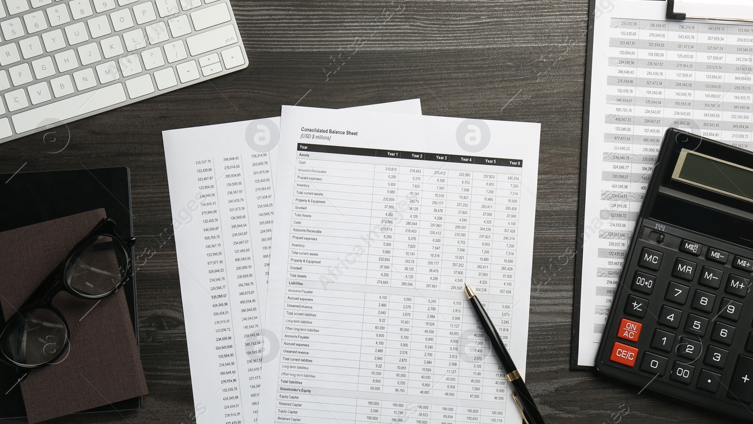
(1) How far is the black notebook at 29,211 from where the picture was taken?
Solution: About 483 millimetres from the camera.
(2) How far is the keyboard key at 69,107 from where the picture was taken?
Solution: About 485 millimetres from the camera.
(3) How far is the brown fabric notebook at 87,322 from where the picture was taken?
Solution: About 477 millimetres from the camera.
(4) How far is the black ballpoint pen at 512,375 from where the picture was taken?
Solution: About 473 millimetres from the camera.
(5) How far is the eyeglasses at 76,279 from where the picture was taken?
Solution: About 475 millimetres from the camera.
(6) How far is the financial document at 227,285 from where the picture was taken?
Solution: About 487 millimetres from the camera.
